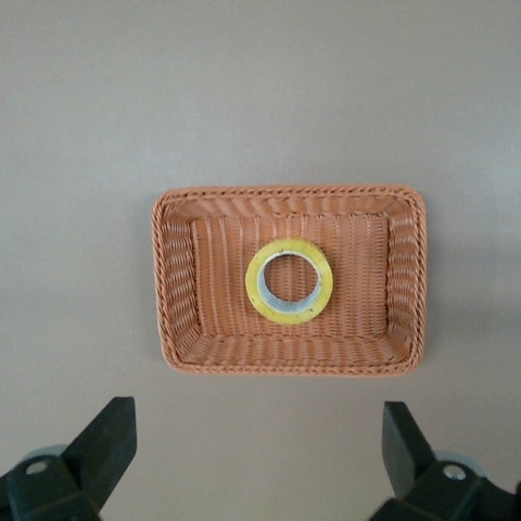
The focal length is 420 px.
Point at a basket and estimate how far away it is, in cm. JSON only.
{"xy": [289, 195], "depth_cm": 53.0}
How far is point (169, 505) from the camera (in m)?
0.662
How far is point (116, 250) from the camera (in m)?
0.610
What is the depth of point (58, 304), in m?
0.627
